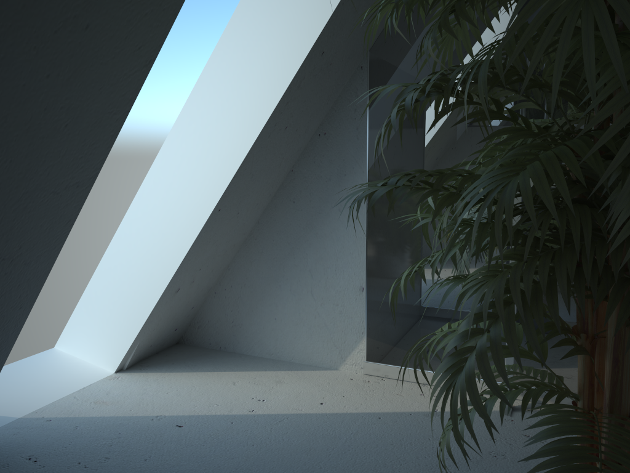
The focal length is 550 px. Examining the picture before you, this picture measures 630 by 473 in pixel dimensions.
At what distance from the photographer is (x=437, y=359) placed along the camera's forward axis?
2244 mm

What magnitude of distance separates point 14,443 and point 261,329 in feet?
3.61

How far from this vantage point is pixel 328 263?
2392mm

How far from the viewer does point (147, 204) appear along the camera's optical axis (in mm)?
2212

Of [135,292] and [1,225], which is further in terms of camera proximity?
[135,292]

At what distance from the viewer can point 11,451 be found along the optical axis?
1.76 metres

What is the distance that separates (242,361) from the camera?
2543 millimetres

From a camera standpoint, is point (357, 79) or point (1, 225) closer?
point (1, 225)

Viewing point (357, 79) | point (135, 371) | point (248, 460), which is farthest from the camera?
point (135, 371)

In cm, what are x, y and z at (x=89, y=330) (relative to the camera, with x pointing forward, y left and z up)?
(244, 101, -42)

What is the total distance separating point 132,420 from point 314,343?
85 centimetres

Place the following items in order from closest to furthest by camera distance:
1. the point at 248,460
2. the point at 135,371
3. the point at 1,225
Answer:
the point at 1,225 < the point at 248,460 < the point at 135,371

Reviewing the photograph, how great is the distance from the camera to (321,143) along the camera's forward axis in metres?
2.34

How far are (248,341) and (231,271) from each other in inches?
13.7

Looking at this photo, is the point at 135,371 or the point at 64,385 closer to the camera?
the point at 64,385

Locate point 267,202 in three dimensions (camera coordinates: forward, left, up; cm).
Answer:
(246, 22, 15)

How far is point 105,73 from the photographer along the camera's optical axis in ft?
3.95

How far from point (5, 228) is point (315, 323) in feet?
4.73

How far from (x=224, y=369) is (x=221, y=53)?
4.42 feet

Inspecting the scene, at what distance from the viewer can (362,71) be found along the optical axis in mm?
2222

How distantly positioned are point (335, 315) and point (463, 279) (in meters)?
1.49

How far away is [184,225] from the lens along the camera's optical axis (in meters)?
2.15

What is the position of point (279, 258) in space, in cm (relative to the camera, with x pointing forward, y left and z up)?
(249, 16, -10)
